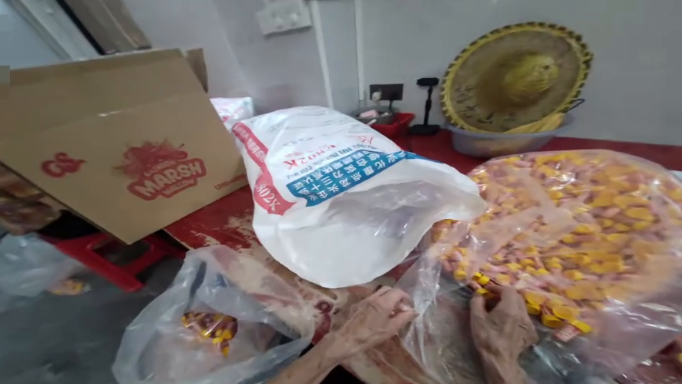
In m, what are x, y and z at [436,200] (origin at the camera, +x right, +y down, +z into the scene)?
(0.206, 0.027, 0.538)

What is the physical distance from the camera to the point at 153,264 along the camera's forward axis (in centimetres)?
120.8

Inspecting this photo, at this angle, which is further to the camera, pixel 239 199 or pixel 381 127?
pixel 381 127

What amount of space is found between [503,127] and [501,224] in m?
0.514

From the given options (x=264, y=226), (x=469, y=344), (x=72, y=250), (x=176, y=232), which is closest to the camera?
(x=469, y=344)

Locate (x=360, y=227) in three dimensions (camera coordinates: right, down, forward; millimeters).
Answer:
(50, 125, 613)

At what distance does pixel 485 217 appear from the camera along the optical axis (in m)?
0.574

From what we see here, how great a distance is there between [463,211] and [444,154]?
0.789 m

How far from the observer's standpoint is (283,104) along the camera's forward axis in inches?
56.41

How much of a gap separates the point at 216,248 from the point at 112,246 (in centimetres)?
122.6

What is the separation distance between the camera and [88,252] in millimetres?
1013

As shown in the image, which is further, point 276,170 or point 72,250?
point 72,250

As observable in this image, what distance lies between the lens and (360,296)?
423mm

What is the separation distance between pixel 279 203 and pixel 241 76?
1454 millimetres

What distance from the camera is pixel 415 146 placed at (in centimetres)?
129.1

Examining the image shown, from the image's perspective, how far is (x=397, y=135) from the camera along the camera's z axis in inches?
46.56

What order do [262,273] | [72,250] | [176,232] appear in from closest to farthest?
[262,273], [176,232], [72,250]

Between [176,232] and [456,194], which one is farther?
[176,232]

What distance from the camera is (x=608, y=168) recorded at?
20.95 inches

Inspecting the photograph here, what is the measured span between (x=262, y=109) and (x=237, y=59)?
0.325m

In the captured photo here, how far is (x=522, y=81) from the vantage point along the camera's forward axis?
749mm

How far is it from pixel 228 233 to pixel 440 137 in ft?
3.490

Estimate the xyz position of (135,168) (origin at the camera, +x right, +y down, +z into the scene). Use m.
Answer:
(-0.540, -0.080, 0.609)
